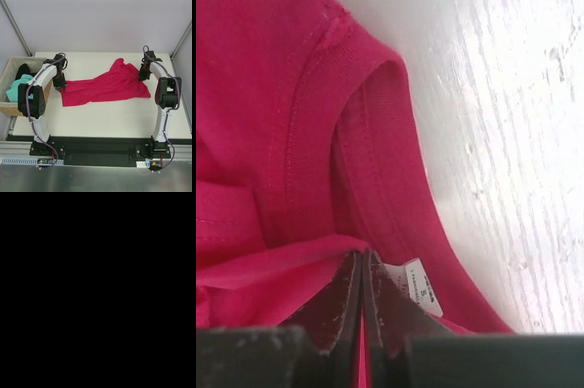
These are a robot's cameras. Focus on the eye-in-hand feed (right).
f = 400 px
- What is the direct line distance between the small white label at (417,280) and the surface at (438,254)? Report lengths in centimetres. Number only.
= 1.6
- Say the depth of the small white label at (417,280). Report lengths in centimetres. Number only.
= 15.6
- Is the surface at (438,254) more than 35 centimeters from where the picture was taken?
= No
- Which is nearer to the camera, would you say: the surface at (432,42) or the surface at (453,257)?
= surface at (432,42)
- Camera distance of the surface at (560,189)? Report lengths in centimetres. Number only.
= 15.5
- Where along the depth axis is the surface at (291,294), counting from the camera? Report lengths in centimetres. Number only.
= 16.5
